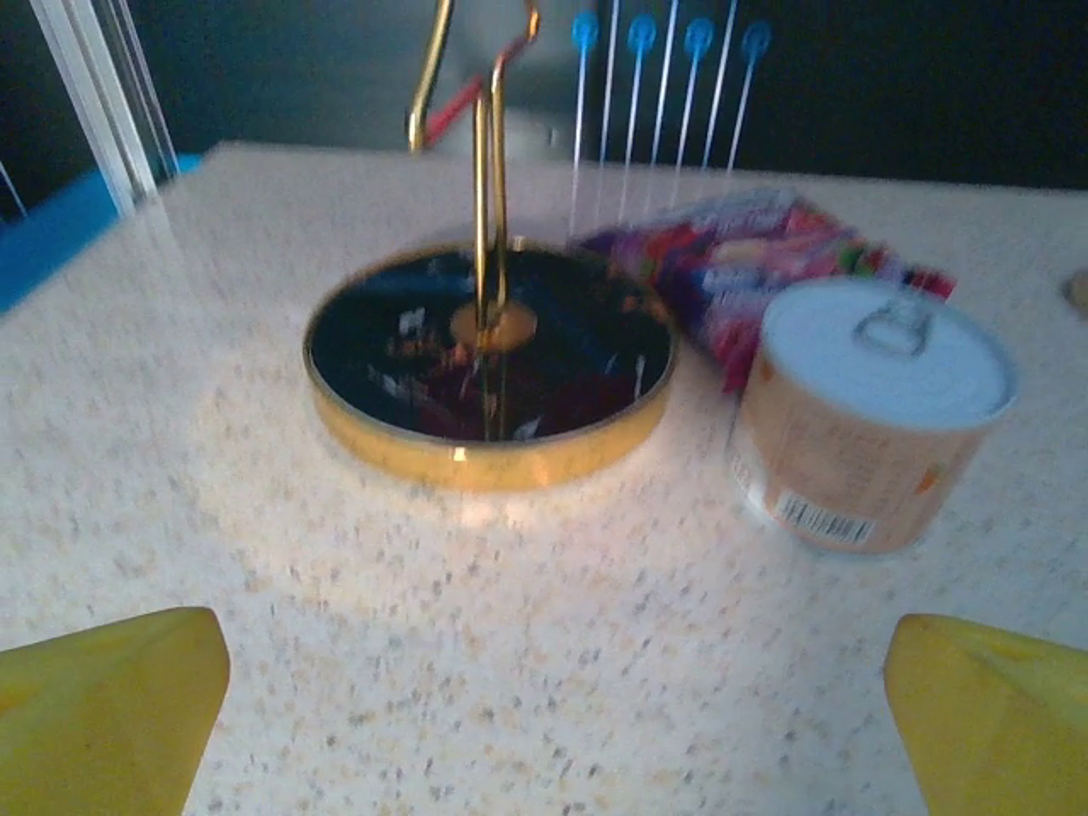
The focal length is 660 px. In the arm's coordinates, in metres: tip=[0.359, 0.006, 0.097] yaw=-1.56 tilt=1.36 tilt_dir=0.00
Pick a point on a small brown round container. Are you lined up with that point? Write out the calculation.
Small brown round container: at (878, 390)
Spot straight below the gripper: below the picture
Error right in the picture ≈ 0.095 m
Error up in the picture ≈ 0.101 m
Picture right, in the arm's axes = (cos(yaw), sin(yaw)) = (cos(-1.56), sin(-1.56)) = (0.011, -1.000)
Picture up, in the arm's axes = (-sin(yaw), cos(yaw)) = (1.000, 0.011)
Move = error right * picture right + error up * picture up = 0.095 * (0.011, -1.000) + 0.101 * (1.000, 0.011) = (0.102, -0.094) m
Goal = tip + move = (0.359, 0.006) + (0.102, -0.094) = (0.461, -0.088) m
Distance to move = sqrt(0.102^2 + (-0.094)^2) = 0.139 m
Lined up (within 0.02 m)? 0.139 >= 0.02, so no
